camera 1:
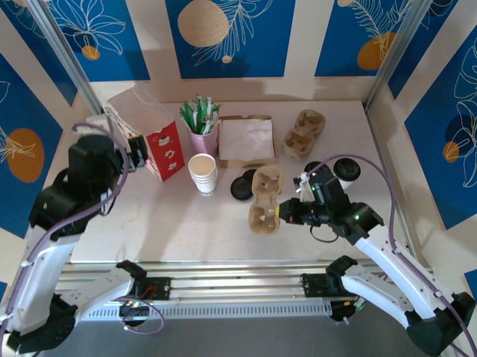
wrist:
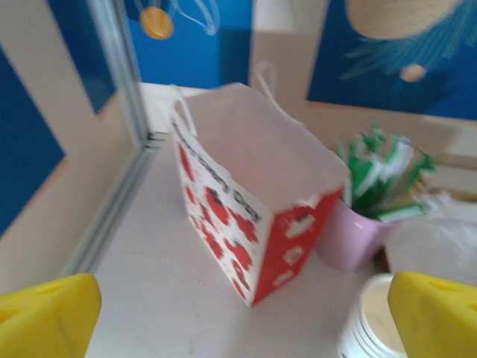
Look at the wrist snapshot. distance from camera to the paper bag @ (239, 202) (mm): 318
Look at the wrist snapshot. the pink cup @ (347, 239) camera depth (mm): 453
